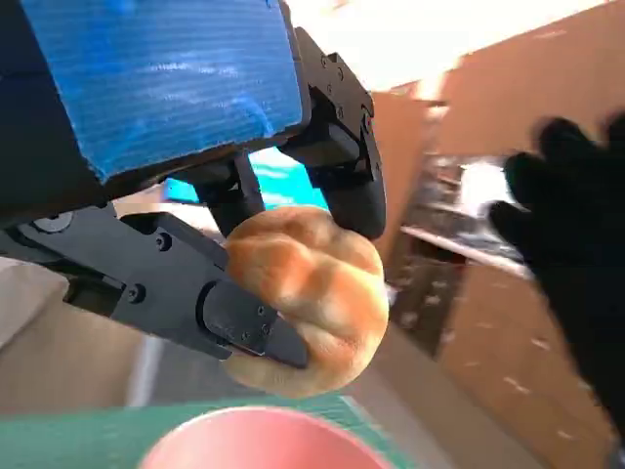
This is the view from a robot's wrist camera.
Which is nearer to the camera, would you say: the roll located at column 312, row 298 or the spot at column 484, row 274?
the roll located at column 312, row 298
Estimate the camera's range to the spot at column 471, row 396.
about 2.24 meters
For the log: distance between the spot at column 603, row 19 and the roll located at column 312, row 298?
about 2.90 meters
